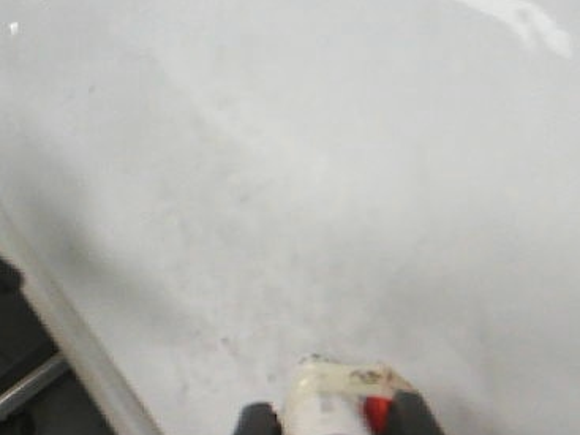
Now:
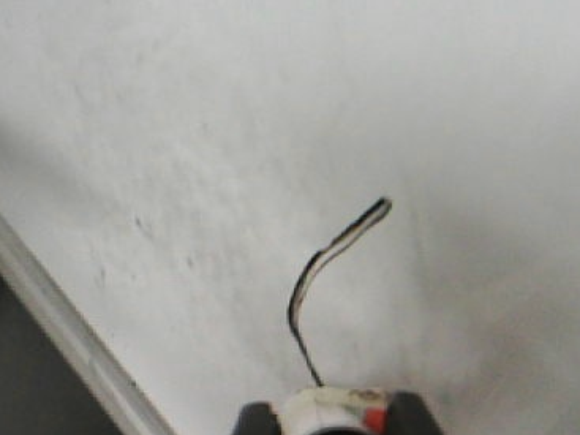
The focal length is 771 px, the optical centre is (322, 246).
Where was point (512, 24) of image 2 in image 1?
[571, 179]
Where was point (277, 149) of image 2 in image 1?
[361, 278]
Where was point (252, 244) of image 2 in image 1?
[331, 362]
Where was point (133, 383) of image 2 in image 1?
out of view
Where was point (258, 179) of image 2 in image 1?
[341, 304]
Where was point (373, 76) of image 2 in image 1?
[450, 218]
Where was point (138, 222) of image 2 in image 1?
[226, 341]
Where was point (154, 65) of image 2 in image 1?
[255, 205]
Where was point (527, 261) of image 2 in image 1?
out of view
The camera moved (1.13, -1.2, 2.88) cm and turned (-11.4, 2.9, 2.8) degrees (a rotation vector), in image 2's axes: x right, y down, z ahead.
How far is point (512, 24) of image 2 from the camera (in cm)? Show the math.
Match in image 1: (571, 179)
Lens distortion: small
Corrected for the turn = (571, 179) rotated by (11.4, -2.9, -2.8) degrees = (530, 10)
Shift in x = 530 - 512 = 18 px
Pixels from centre = 530 - 322 = 208 px
Depth = (focal length × move right - pixels from centre × move ahead) / shift = (771 × 1.13 - 208 × 2.88) / 18 = (871.23 - 599.04) / 18 = 272.19 / 18 = 15.1 cm
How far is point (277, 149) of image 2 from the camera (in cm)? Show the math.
Match in image 1: (361, 278)
Lens distortion: small
Corrected for the turn = (361, 278) rotated by (11.4, -2.9, -2.8) degrees = (320, 123)
Shift in x = 320 - 277 = 43 px
Pixels from centre = 320 - 322 = -2 px
Depth = (focal length × move right - pixels from centre × move ahead) / shift = (771 × 1.13 - (-2) × 2.88) / 43 = (871.23 - (-5.76)) / 43 = 876.99 / 43 = 20.4 cm
